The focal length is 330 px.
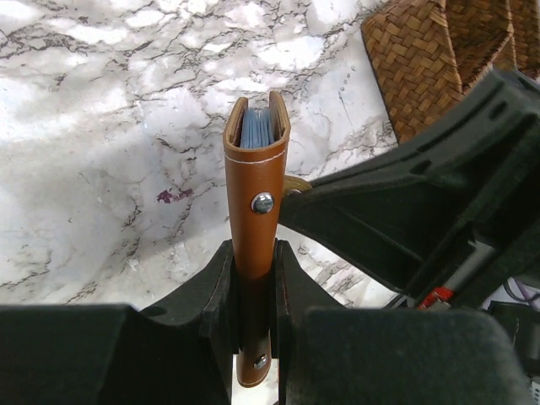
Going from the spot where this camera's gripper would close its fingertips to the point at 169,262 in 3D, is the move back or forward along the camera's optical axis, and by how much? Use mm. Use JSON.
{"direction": "forward", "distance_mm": 73}

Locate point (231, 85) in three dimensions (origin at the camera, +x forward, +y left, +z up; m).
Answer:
(0.241, 0.030, 0.088)

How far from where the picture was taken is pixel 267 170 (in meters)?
0.088

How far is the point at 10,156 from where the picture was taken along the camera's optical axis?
6.48 inches

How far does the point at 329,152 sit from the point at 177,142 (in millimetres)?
150

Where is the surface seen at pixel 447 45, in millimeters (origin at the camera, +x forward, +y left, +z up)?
(281, -150, 138)

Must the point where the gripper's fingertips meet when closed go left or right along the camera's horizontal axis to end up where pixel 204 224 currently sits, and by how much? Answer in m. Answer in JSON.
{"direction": "left", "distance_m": 0.042}

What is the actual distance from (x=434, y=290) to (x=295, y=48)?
0.719 ft

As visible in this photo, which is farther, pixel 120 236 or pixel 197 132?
pixel 197 132

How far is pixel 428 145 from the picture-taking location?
14.8 cm

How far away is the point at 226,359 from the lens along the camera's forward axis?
0.085m

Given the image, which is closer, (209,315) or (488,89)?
(209,315)

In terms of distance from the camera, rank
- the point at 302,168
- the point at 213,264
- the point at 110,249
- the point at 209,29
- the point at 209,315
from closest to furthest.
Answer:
the point at 209,315 → the point at 213,264 → the point at 110,249 → the point at 209,29 → the point at 302,168

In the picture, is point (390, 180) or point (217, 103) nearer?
point (390, 180)

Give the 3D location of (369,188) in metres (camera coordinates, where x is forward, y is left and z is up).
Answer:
(0.149, -0.043, 0.008)

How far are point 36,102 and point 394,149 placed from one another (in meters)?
0.184

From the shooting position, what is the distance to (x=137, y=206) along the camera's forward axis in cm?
20.6

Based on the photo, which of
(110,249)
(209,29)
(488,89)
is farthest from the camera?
(209,29)

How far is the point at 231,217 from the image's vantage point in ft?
0.324

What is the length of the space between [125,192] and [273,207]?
139 millimetres

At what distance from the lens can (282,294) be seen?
0.086 meters

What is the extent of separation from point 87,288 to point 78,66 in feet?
0.413

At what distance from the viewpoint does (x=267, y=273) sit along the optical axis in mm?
110

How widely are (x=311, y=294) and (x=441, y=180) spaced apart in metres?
0.079

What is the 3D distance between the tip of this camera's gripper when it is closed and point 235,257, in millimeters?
41

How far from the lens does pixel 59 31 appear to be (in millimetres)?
173

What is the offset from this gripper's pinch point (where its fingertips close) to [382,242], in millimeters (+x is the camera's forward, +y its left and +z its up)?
(10, -60, 2)
